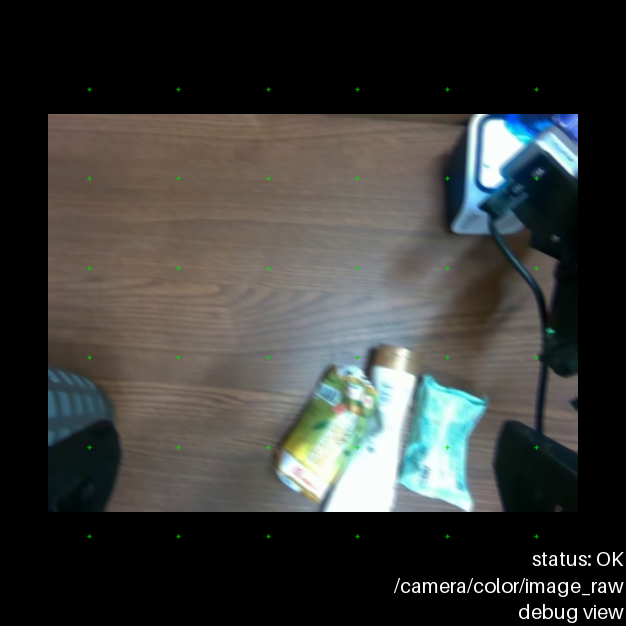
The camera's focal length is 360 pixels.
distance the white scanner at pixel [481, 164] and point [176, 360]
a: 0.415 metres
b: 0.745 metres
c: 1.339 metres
a: 0.415 metres
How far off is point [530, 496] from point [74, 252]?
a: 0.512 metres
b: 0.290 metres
a: 0.512 metres
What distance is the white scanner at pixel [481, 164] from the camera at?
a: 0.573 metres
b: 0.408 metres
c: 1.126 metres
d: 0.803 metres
b: 0.408 metres
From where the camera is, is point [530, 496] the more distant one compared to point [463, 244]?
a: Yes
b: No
b: No
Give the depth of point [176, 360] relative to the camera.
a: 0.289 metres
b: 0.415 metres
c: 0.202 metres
b: 0.415 metres
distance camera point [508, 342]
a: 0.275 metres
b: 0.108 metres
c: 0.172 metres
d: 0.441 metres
d: 0.441 metres
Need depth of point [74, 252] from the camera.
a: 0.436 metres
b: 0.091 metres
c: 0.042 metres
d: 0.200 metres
a: 0.436 metres
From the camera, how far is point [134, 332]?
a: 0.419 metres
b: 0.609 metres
a: 0.419 metres
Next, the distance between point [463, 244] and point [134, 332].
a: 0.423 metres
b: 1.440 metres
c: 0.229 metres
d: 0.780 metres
a: 0.423 metres
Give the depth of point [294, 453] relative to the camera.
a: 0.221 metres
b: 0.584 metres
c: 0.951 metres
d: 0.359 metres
d: 0.359 metres
